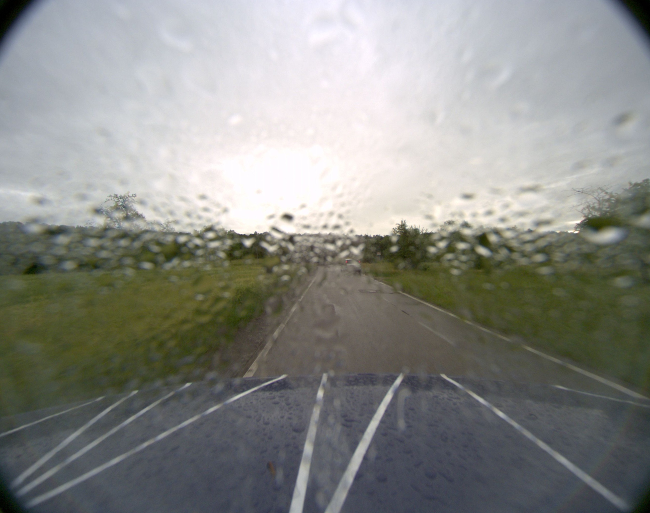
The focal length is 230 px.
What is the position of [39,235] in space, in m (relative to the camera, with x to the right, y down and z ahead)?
(-35.82, -2.89, 28.53)

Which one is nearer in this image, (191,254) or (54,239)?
(54,239)

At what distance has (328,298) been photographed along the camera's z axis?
9.43 m

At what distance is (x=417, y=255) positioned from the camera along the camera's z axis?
85.0ft

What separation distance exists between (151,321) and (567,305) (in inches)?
423

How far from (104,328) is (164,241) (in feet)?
113

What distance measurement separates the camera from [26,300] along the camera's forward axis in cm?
819

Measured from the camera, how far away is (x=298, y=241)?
5034 cm

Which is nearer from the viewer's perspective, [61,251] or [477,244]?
[477,244]

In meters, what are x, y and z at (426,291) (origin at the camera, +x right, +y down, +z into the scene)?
(3.75, 1.23, 8.59)

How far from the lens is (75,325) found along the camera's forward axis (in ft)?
13.4

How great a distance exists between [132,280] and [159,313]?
13.2 metres

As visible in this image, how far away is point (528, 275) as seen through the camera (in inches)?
840

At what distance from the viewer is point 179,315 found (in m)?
4.92

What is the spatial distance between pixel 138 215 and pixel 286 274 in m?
26.3

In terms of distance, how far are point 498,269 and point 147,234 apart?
41.6 meters

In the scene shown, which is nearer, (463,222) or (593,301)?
(593,301)

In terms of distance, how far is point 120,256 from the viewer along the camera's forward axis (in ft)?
97.9

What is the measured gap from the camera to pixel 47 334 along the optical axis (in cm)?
364

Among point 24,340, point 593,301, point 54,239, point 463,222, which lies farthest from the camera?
point 463,222

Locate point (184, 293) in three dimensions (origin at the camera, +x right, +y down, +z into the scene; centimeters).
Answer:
(-501, 123, 804)

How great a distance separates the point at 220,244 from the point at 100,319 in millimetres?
66540

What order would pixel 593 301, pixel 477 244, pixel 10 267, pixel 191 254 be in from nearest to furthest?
pixel 593 301 → pixel 477 244 → pixel 10 267 → pixel 191 254
